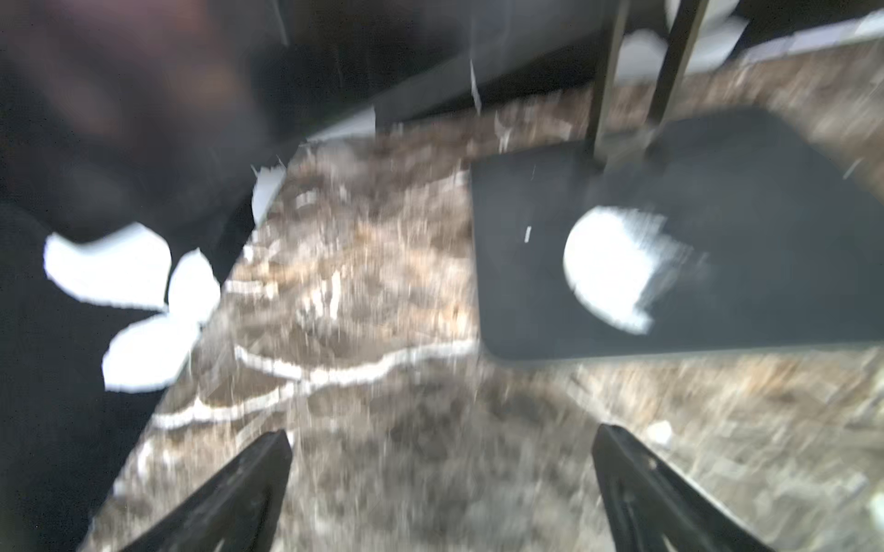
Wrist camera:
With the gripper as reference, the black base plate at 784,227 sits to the right.
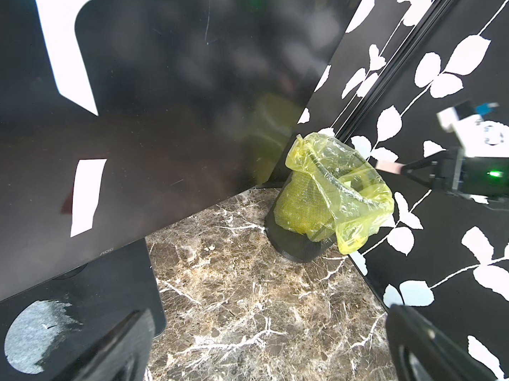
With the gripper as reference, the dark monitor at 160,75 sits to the left.
